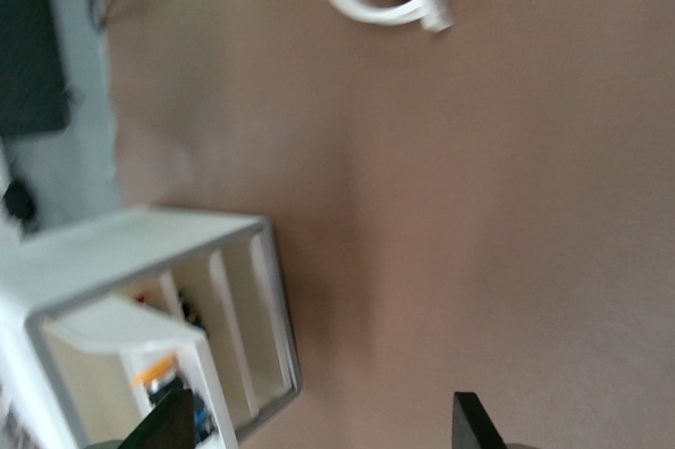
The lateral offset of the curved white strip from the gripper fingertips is 7.2 centimetres to the right.
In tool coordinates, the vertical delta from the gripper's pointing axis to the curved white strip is 23.6 centimetres up.
